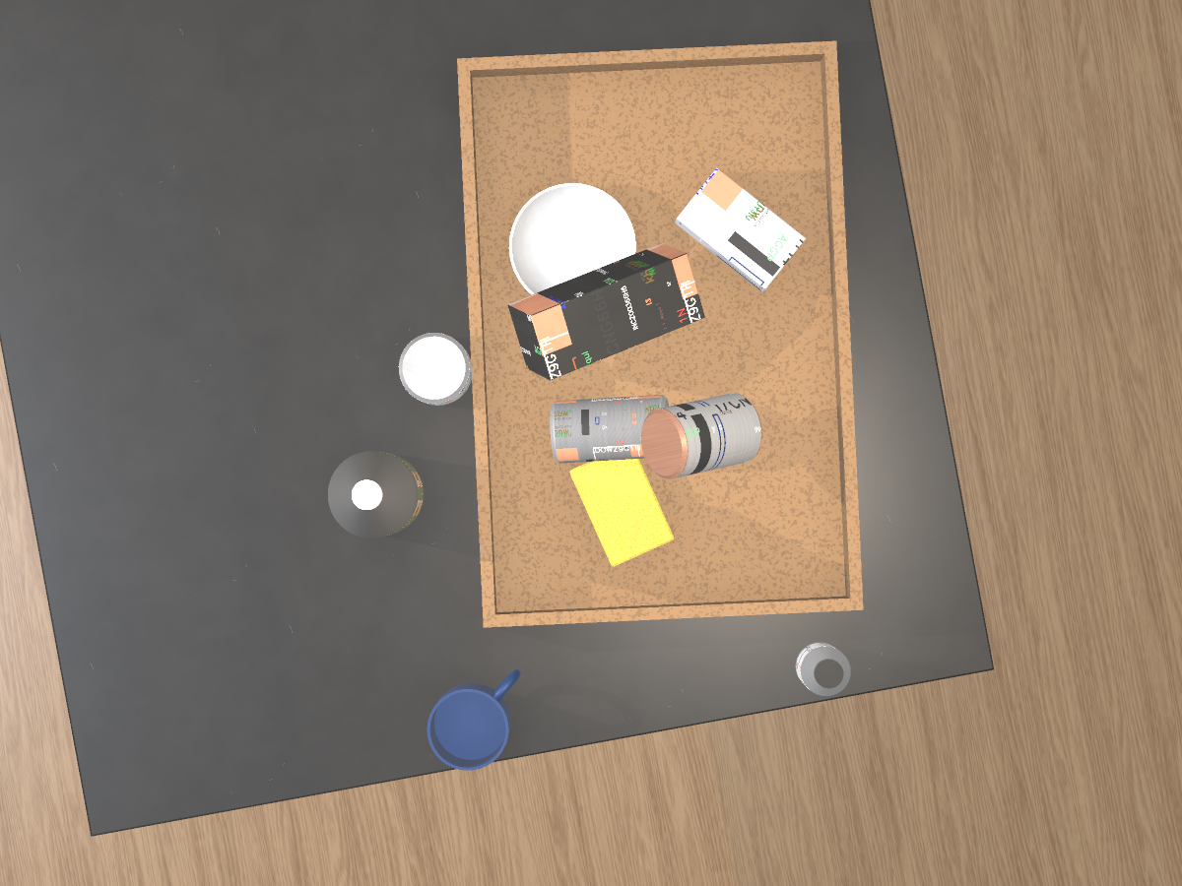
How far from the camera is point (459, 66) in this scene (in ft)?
12.93

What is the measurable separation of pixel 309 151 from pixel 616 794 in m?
1.18

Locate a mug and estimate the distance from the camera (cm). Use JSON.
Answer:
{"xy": [471, 725], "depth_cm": 400.4}

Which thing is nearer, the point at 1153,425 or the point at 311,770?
the point at 311,770

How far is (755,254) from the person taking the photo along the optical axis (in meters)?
3.94

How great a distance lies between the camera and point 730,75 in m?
4.01

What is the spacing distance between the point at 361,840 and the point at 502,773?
203 millimetres

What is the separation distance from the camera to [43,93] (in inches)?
158.07

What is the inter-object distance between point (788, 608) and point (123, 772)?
73.4 cm

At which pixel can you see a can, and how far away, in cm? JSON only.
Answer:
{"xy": [600, 427], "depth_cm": 391.9}

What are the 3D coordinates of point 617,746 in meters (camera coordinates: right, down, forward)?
(0.034, 0.393, 4.846)

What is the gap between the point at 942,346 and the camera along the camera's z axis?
4851 mm

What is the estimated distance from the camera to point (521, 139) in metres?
4.01

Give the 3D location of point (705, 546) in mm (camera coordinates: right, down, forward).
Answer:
(123, 111, 4007)

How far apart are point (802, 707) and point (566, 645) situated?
35.35 inches

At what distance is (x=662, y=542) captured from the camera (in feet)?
13.04

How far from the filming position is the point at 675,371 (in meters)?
4.01

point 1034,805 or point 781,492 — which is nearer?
point 781,492
